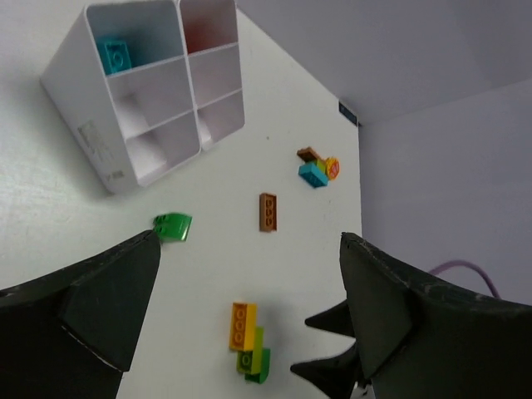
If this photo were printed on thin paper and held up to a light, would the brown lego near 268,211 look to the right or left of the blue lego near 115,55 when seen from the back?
Left.

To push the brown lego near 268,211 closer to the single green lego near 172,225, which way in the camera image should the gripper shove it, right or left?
Left.

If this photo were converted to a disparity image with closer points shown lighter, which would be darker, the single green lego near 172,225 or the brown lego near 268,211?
The brown lego.

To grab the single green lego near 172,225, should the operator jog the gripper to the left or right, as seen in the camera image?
Left.

